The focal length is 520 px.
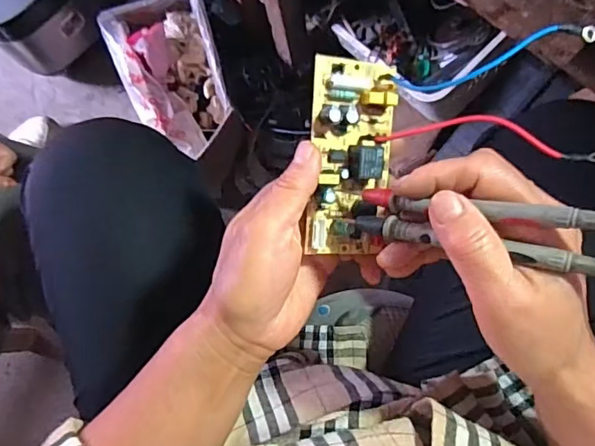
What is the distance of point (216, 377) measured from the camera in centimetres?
29.3

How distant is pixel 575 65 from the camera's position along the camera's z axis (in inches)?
17.08

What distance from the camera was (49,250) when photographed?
0.430 metres

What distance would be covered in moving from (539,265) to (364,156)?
0.356ft

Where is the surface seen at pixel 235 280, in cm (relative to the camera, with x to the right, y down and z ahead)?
(-3.3, 3.0, 27.1)

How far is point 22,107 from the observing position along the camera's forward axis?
3.793 feet

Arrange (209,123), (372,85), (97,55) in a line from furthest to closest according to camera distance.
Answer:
(97,55) → (209,123) → (372,85)

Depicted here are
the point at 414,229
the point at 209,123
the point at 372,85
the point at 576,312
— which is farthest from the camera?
the point at 209,123

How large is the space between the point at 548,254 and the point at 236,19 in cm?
86.2

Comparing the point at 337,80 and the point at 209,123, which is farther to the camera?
the point at 209,123

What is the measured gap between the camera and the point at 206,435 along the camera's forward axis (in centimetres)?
30.2

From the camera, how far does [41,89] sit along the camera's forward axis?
1.157 m

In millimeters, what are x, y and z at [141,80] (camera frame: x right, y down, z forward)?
(-276, -253, 933)

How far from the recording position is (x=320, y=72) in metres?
0.290

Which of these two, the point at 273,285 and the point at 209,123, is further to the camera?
the point at 209,123

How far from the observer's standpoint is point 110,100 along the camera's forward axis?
3.744ft

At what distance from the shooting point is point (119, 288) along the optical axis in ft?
1.388

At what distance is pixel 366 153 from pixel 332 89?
0.040 m

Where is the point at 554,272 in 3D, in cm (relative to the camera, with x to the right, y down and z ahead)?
(11.6, 2.3, 22.9)

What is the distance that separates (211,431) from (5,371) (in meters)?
0.914

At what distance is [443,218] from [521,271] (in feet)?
0.138

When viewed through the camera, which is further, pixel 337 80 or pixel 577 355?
pixel 337 80

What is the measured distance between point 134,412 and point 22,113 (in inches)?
41.47
